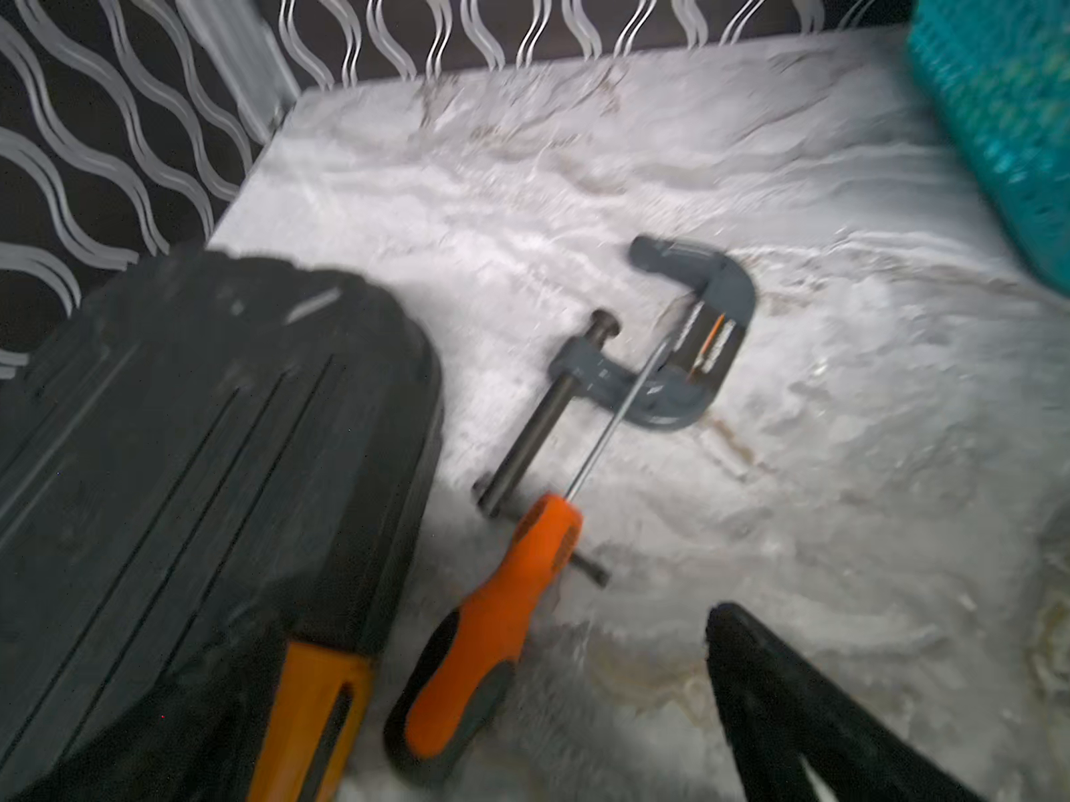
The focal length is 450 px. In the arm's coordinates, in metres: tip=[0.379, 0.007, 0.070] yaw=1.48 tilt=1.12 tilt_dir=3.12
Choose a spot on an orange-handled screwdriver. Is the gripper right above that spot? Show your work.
Orange-handled screwdriver: at (489, 624)
Where the gripper would land: (520, 661)
Offset right in the picture ≈ -0.008 m
Offset up in the picture ≈ 0.008 m
Picture right, in the arm's axes = (cos(yaw), sin(yaw)) = (cos(1.48), sin(1.48)) = (0.091, 0.996)
Picture up, in the arm's axes = (-sin(yaw), cos(yaw)) = (-0.996, 0.091)
Move = offset right × picture right + offset up × picture up = -0.008 × (0.091, 0.996) + 0.008 × (-0.996, 0.091) = (-0.009, -0.007) m
Target = tip + move = (0.379, 0.007) + (-0.009, -0.007) = (0.370, 0.000) m
Length of the move = √((-0.009)² + (-0.007)²) = 0.011 m
Lined up (within 0.02 m)? 0.011 < 0.02, so yes
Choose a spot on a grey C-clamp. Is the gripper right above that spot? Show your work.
Grey C-clamp: at (733, 297)
Where the gripper would land: (520, 661)
Offset right in the picture ≈ 0.099 m
Offset up in the picture ≈ 0.128 m
Picture right, in the arm's axes = (cos(yaw), sin(yaw)) = (cos(1.48), sin(1.48)) = (0.091, 0.996)
Picture up, in the arm's axes = (-sin(yaw), cos(yaw)) = (-0.996, 0.091)
Move = offset right × picture right + offset up × picture up = 0.099 × (0.091, 0.996) + 0.128 × (-0.996, 0.091) = (-0.118, 0.110) m
Target = tip + move = (0.379, 0.007) + (-0.118, 0.110) = (0.261, 0.117) m
Length of the move = √((-0.118)² + 0.110²) = 0.161 m
Lined up (within 0.02 m)? 0.161 ≥ 0.02, so no
